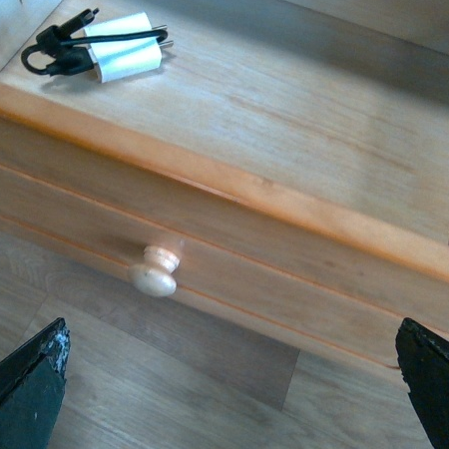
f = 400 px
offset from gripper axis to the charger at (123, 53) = 2.2 in left and 1.7 in up
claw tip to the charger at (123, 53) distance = 9.2 in
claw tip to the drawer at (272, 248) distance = 2.3 in
